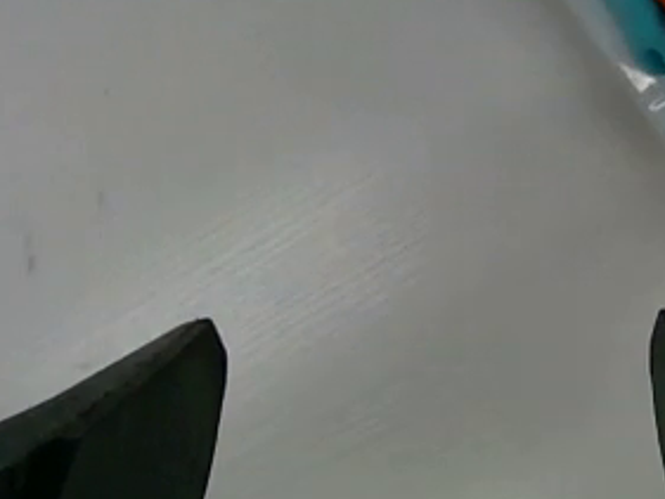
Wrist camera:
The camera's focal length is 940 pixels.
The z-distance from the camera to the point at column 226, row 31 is 40.2 centimeters.
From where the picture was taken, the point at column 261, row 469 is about 42.1 centimeters away.
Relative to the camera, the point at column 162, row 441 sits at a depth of 12.7 centimeters.
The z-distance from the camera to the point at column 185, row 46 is 40.6 centimeters.
